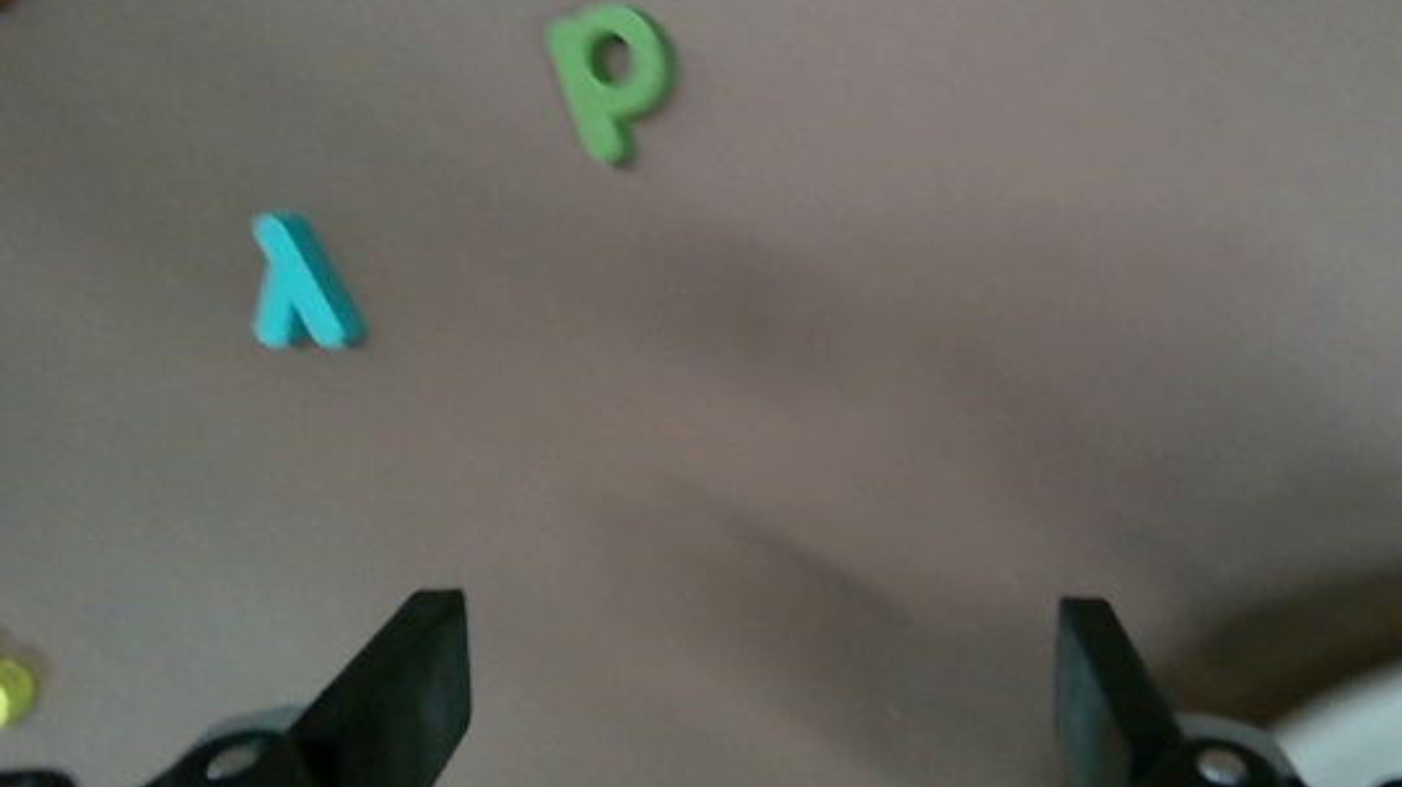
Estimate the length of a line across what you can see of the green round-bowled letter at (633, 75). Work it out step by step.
Actual size: about 2.5 cm
Edges: (568, 98), (671, 62)
Size in the image = sqrt((671 - 568)^2 + (98 - 62)^2) = 109 px
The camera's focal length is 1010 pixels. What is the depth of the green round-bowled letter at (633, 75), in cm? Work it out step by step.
Depth = focal length * actual size / size in the image = 1010 * 2.5 / 109 = 23.2 cm
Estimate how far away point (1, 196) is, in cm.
25.7
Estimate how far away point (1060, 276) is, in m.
0.225
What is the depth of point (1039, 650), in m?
0.244
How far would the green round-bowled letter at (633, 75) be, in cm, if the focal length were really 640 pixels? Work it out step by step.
Depth = focal length * actual size / size in the image = 640 * 2.5 / 109 = 14.7 cm
